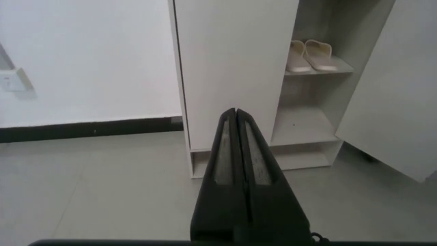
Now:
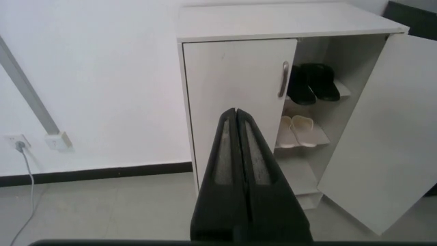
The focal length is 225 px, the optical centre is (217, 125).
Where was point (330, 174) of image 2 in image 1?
[354, 110]
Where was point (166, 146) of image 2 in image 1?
[149, 93]
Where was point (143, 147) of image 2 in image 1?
[122, 94]
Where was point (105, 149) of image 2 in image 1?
[75, 95]
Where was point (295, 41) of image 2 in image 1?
out of view
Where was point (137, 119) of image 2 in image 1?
[112, 51]
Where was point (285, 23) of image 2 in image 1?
out of view
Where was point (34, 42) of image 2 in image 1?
out of view
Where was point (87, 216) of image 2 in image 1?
[50, 178]
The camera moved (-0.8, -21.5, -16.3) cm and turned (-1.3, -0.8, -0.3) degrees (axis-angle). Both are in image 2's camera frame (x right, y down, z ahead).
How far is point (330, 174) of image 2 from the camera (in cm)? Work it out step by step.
Match in image 1: (354, 110)
Lens distortion: small
Without the rotation = (354, 110) rotated by (1.3, 0.8, 0.3) degrees = (359, 105)
Shift in y = 105 - 174 = -69 px
Pixels from centre = 105 - 125 = -20 px
Depth = (focal length * move down - pixels from centre * move ahead) / shift = (225 * (-21.5) - (-20) * (-16.3)) / (-69) = (-4837.5 - 326) / (-69) = -5163.5 / (-69) = 74.8 cm
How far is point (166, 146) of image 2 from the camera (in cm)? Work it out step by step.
Match in image 1: (149, 93)
Lens distortion: small
Without the rotation = (149, 93) rotated by (1.3, 0.8, 0.3) degrees = (152, 88)
Shift in y = 88 - 146 = -58 px
Pixels from centre = 88 - 125 = -37 px
Depth = (focal length * move down - pixels from centre * move ahead) / shift = (225 * (-21.5) - (-37) * (-16.3)) / (-58) = (-4837.5 - 603.1) / (-58) = -5440.6 / (-58) = 93.8 cm
